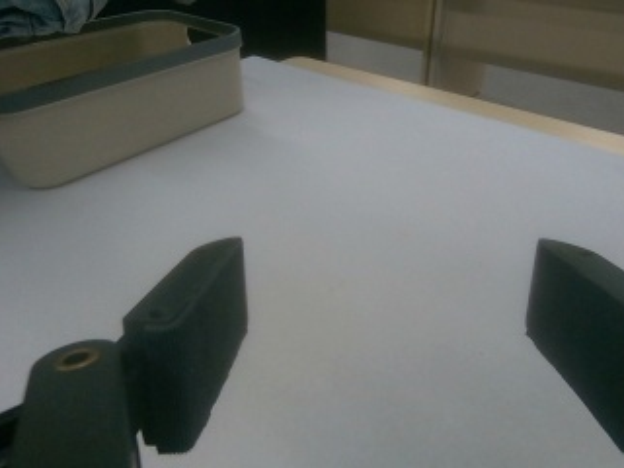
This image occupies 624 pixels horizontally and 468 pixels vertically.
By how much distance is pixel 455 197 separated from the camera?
34.5 centimetres

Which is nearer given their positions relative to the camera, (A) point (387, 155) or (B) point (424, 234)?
(B) point (424, 234)

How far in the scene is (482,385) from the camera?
0.208m

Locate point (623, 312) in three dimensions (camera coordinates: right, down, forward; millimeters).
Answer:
(55, 14, 70)

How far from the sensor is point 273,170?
39.6cm

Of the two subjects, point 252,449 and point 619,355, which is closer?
point 619,355

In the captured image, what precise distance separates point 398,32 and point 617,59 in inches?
24.48

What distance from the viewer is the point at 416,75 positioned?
136.2 cm

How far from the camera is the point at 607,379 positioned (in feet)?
0.245

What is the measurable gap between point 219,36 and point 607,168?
424mm

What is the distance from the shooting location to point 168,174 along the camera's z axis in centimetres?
40.2

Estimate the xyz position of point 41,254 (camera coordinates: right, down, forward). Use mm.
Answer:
(-197, 15, 327)

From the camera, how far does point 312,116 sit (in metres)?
0.484

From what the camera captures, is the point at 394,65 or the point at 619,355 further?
the point at 394,65

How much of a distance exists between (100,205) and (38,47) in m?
0.239

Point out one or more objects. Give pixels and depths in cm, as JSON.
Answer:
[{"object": "tub", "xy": [102, 108], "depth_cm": 39.1}]

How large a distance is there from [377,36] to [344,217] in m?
1.230

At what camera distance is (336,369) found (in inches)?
8.99
